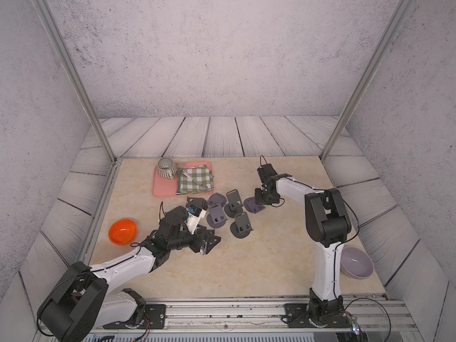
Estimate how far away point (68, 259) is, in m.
0.88
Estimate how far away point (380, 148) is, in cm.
87.1
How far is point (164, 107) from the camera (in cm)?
104.8
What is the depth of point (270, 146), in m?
1.22
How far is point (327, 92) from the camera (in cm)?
98.7
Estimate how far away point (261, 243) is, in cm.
92.1
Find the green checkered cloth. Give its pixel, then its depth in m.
(202, 174), 1.144 m
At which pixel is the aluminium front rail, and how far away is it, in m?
(387, 319), 0.742 m
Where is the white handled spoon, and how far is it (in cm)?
(204, 187), 107.8 cm
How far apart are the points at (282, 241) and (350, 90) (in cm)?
72.0
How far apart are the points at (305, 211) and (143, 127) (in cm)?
85.4
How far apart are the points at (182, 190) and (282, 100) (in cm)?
62.4
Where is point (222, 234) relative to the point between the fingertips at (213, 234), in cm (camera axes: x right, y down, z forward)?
4.5, 3.5, 12.9
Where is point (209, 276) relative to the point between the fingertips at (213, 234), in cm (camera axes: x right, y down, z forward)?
-1.5, 16.2, 2.0
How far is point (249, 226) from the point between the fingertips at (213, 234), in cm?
17.9
